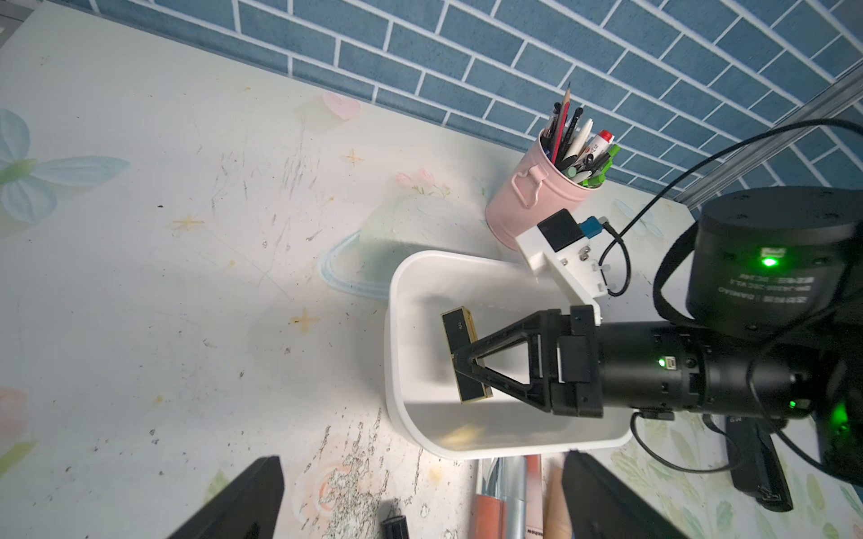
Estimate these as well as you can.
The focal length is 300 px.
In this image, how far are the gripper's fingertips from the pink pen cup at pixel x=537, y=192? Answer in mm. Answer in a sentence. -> The gap is 322 millimetres.
